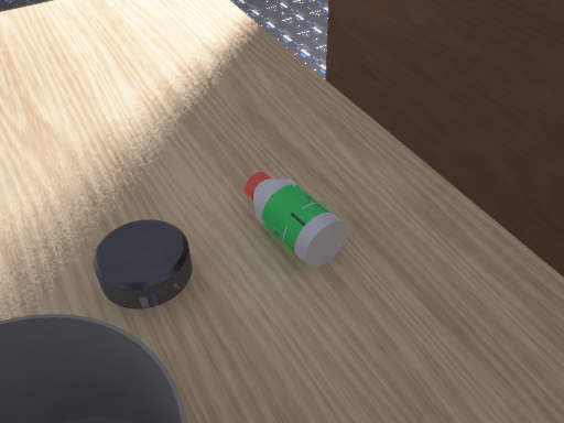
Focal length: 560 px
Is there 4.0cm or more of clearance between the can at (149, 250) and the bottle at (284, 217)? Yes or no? Yes
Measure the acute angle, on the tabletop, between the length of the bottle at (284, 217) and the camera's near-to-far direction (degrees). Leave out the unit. 37
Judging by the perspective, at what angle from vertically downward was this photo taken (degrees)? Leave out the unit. 47
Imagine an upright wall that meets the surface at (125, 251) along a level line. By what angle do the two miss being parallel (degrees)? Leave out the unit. 90
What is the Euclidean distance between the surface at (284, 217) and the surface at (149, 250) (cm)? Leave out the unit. 12.6
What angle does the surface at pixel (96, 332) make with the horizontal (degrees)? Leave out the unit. 90
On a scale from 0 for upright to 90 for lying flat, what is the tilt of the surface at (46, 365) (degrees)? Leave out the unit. 1
